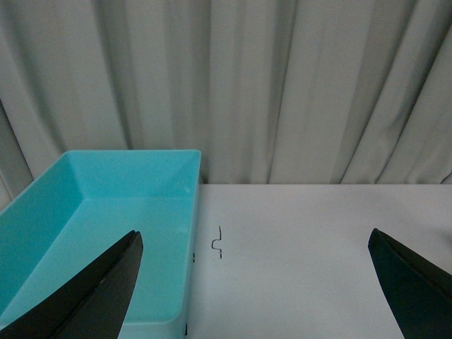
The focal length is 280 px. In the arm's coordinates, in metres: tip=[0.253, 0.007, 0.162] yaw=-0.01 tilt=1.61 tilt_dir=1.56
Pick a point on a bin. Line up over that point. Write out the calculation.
Bin: at (127, 153)
Going straight down, the gripper lands: below the image
Offset right in the image ≈ -0.181 m
Offset up in the image ≈ 0.382 m
Image right, in the arm's axes = (cos(yaw), sin(yaw)) = (cos(-0.01), sin(-0.01)) = (1.000, -0.010)
Image up, in the arm's axes = (-sin(yaw), cos(yaw)) = (0.010, 1.000)
Move = offset right · image right + offset up · image up = -0.181 · (1.000, -0.010) + 0.382 · (0.010, 1.000) = (-0.177, 0.384) m
Goal = tip + move = (0.253, 0.007) + (-0.177, 0.384) = (0.076, 0.391) m
Length of the move = √((-0.177)² + 0.384²) = 0.423 m
Lined up already (within 0.02 m)? 0.423 ≥ 0.02, so no
